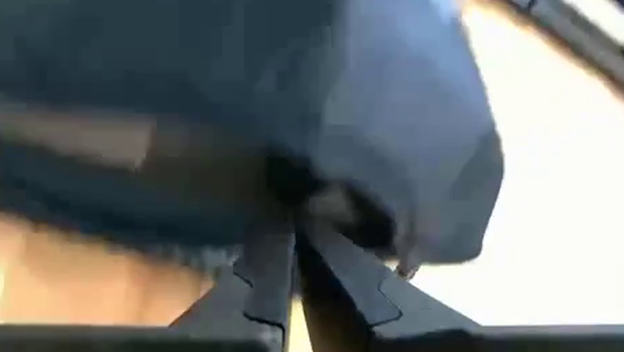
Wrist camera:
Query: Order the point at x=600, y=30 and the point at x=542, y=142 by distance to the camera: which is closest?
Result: the point at x=542, y=142
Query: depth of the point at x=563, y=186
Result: 45.1 cm
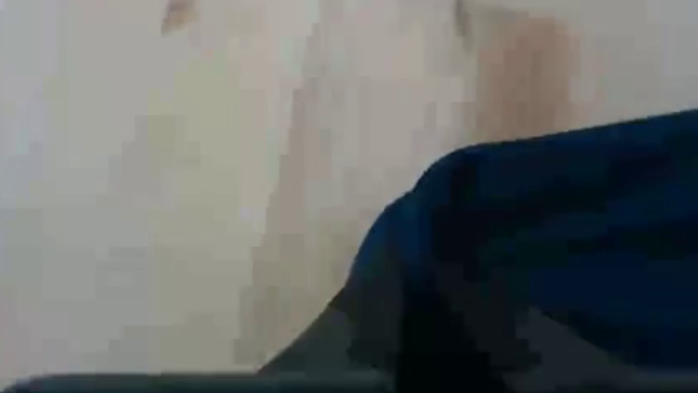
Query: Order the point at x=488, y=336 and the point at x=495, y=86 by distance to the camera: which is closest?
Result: the point at x=488, y=336
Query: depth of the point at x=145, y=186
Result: 15.0 cm
